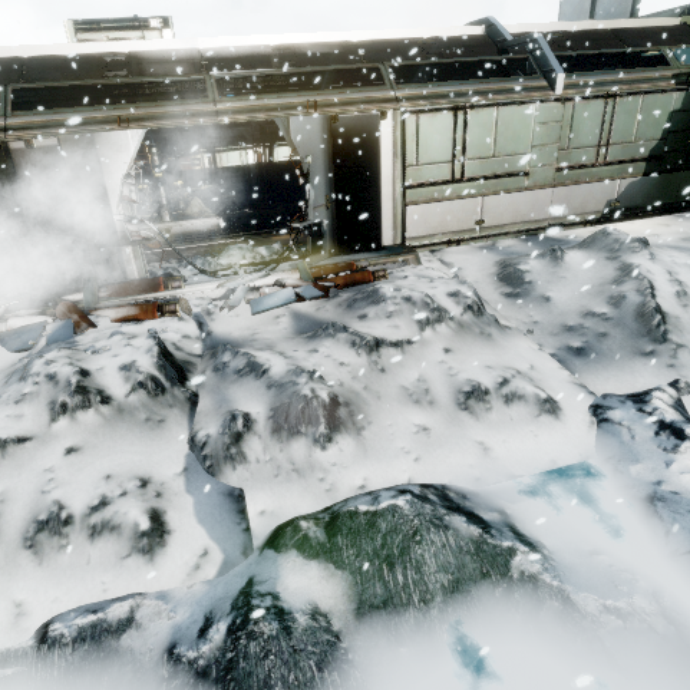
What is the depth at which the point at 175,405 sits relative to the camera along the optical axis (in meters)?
5.64

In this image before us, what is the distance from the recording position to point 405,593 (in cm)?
394

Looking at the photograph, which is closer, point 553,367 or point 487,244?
point 553,367

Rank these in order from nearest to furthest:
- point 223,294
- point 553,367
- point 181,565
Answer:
point 181,565 → point 553,367 → point 223,294

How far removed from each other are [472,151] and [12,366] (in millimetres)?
9238

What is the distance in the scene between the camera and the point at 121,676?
3532mm

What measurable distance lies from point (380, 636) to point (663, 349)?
5764 mm

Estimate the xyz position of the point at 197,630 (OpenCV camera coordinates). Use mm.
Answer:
(-1195, 2280, 3688)

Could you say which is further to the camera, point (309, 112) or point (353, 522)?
point (309, 112)

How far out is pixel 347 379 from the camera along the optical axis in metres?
5.97

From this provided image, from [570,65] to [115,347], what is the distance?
16.9 m

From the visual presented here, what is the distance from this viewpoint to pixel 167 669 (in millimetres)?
3517

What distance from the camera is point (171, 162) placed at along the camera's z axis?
45.7 ft

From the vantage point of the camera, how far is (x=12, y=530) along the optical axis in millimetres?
4211

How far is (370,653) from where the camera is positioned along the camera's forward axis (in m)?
3.71

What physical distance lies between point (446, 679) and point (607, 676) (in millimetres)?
1177

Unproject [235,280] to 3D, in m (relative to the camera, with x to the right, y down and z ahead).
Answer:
(-2.00, -1.18, 8.18)

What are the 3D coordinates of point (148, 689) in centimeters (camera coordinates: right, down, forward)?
(-150, 260, 347)

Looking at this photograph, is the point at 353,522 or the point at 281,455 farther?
the point at 281,455

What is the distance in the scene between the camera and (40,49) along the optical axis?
29.4ft

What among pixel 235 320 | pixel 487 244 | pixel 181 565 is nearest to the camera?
pixel 181 565

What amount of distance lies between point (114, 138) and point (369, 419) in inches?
239

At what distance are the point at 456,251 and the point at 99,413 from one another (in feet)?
25.7
